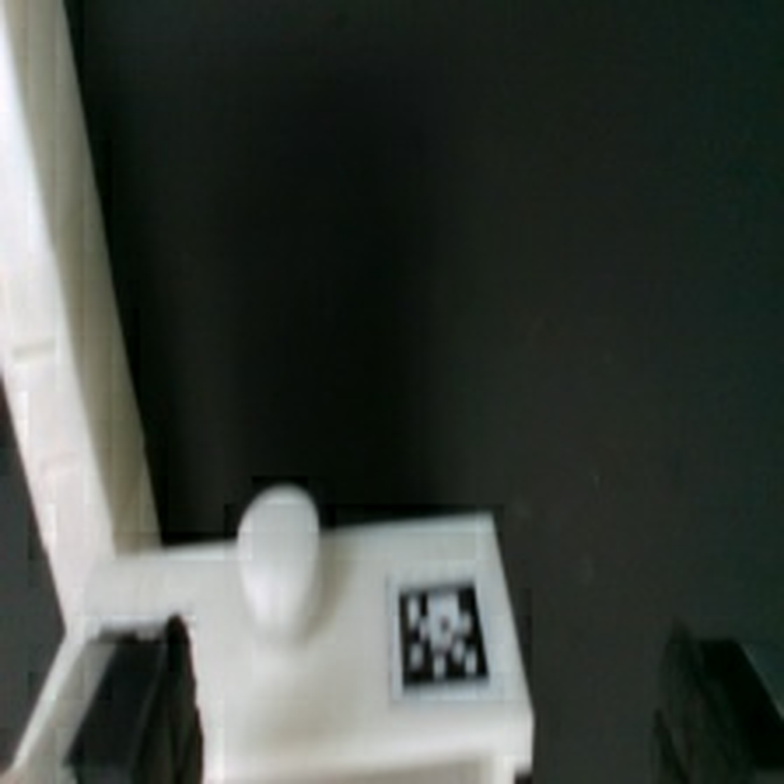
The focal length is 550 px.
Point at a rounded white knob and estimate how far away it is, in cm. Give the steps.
Location: (278, 533)
Endpoints: (239, 563), (316, 563)
Span in the image = 316 - 239 = 77 px
Real span ≈ 1.8 cm
Distance = focal length · real span / span in the image = 550 · 1.8 / 77 = 12.9 cm
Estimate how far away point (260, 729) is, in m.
0.122
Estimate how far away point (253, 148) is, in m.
0.172
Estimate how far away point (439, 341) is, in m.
0.193
